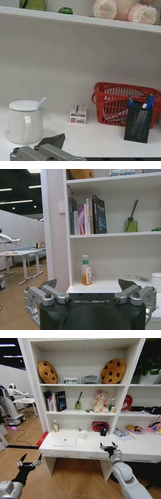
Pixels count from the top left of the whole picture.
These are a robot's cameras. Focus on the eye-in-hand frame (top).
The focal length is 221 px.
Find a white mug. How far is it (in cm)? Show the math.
Pixel: (24, 121)
Opposite edges: (9, 119), (43, 122)
Size in pixels = √((43 - 9)² + (122 - 119)²) = 34 px
True size ≈ 8.5 cm
Distance = focal length · true size / size in pixels = 221 · 8.5 / 34 = 55.2 cm
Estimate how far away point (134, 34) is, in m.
0.862
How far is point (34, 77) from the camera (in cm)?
90.1
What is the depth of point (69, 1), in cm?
83.4
